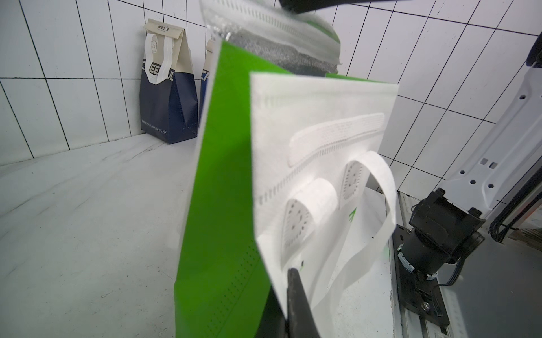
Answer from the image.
**Question:** From this vantage point, how far off is the spot at pixel (130, 253), in centimetres? Tell me briefly.
**Answer:** I'd estimate 26.4 centimetres.

**Question:** What distance separates the spot at pixel (106, 171) from the camera, in centimetres? Tell me briefly.
**Answer:** It's 38.0 centimetres away.

**Question:** Is the spot at pixel (341, 81) at a shallower depth than the spot at pixel (489, 296)? Yes or no?
**Answer:** yes

**Question:** From where this photo was taken, how far away is the spot at pixel (154, 224), in centimetres? Tell me briefly.
**Answer:** Depth: 31.0 centimetres.

**Question:** How far into the scene is the spot at pixel (82, 141), counting from the camera, in centimetres? Tell me briefly.
**Answer:** It's 46.8 centimetres away.

**Question:** The spot at pixel (481, 80) — depth, in centimetres? Tell me briefly.
**Answer:** Around 45.6 centimetres.

